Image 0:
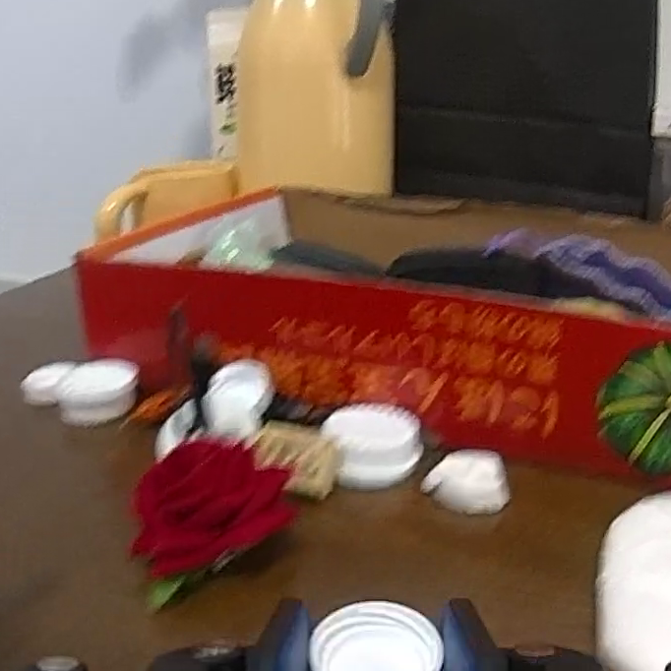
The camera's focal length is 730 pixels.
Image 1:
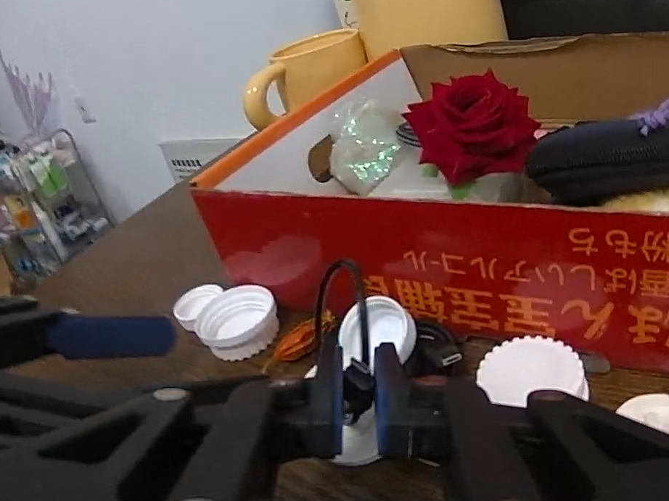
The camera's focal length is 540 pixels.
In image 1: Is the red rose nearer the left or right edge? right
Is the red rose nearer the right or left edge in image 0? left
